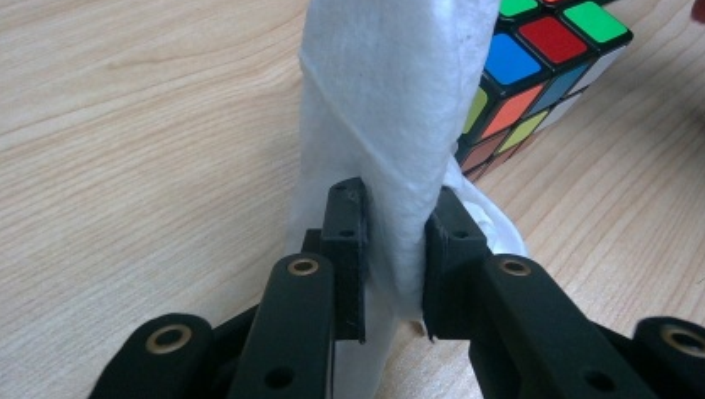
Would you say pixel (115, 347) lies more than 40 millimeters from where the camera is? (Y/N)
Y
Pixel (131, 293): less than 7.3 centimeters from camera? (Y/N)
N
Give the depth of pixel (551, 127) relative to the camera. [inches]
6.2 inches
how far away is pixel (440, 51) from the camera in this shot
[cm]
5.1 centimeters
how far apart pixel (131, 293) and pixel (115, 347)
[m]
0.014 meters
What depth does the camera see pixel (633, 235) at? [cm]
13.8 centimeters
